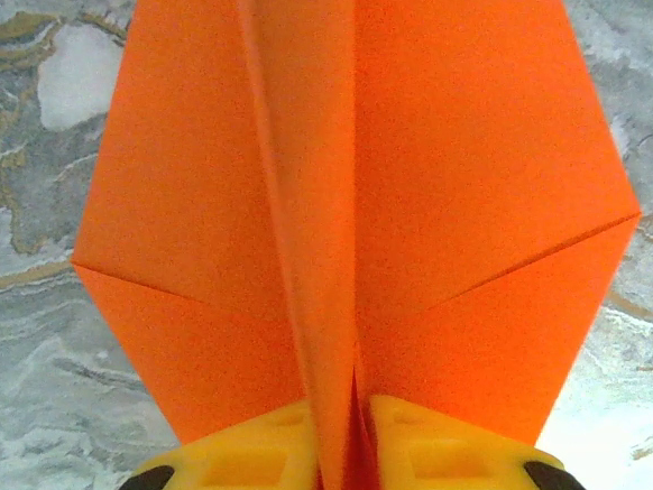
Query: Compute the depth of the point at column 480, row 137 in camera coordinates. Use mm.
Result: 76
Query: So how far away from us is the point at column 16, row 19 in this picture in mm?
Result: 79
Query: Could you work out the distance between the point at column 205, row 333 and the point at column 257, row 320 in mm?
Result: 10
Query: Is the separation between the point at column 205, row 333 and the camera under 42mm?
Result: no
